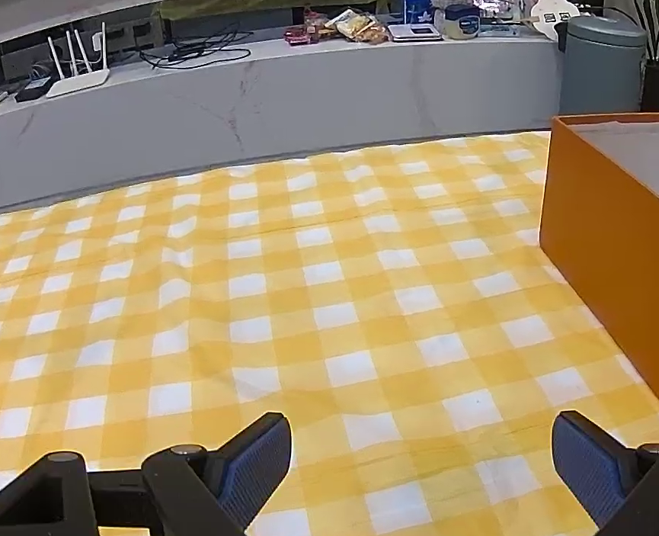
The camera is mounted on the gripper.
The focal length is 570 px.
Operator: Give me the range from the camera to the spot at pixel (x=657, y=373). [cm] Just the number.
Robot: 30.1
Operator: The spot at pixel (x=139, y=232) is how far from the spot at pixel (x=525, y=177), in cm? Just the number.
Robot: 39.2
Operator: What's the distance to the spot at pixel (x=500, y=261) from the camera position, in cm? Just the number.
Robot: 43.7
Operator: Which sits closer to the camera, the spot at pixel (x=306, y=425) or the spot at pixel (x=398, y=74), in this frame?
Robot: spot at pixel (x=306, y=425)
